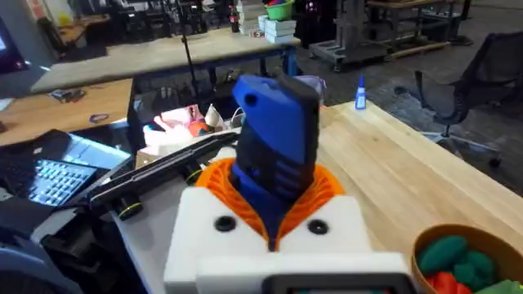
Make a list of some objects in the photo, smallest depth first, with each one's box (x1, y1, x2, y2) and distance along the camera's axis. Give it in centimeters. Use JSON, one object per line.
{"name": "brown bowl", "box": [411, 225, 523, 294], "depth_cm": 40.1}
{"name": "green toy vegetable", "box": [453, 264, 476, 287], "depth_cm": 40.2}
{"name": "green toy vegetable", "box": [466, 251, 495, 276], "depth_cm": 40.8}
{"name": "green toy vegetable", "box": [417, 235, 467, 276], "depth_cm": 41.6}
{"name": "blue glue bottle", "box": [355, 75, 366, 110], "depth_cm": 95.7}
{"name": "black office chair", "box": [394, 32, 523, 167], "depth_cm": 149.5}
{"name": "white book stack", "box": [264, 20, 297, 43], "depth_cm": 200.3}
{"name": "dark bottle", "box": [230, 5, 239, 33], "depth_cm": 235.8}

